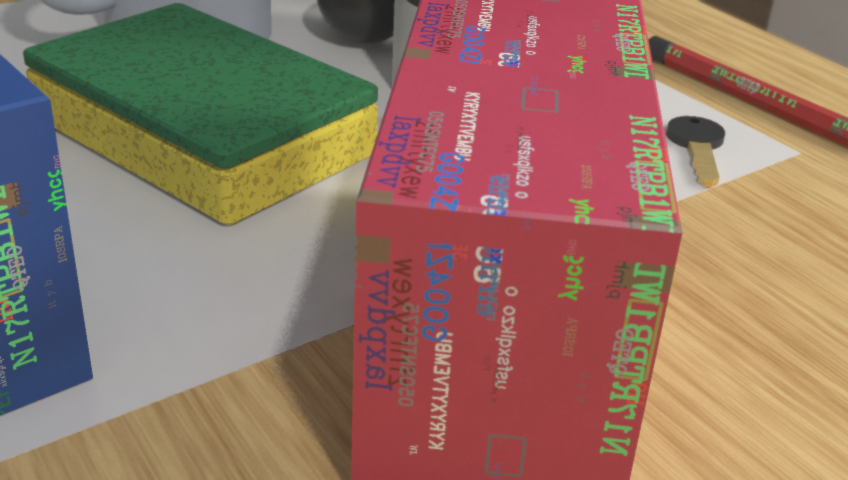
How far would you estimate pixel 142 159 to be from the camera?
33.7 cm

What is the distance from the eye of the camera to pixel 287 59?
365mm

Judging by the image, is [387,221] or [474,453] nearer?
[387,221]

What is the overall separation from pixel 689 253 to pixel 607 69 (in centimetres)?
9.6

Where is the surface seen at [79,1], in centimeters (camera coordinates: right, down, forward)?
(-13.0, -9.0, 40.5)

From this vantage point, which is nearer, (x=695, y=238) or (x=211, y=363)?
(x=211, y=363)

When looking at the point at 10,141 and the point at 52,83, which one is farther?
the point at 52,83

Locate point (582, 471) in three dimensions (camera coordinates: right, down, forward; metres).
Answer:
(0.033, 0.048, 0.223)

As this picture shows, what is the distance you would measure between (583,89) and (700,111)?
0.607ft

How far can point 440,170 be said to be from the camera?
203 millimetres

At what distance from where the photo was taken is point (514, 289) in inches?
7.89

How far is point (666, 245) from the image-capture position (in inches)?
7.55

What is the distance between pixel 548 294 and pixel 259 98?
0.548ft

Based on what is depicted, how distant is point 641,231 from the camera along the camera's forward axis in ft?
0.626

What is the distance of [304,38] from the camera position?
1.472 ft

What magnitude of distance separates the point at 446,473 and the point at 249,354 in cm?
7.0

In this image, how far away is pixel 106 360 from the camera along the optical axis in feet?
0.881

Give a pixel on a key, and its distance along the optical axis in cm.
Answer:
[698,144], 37.8 cm
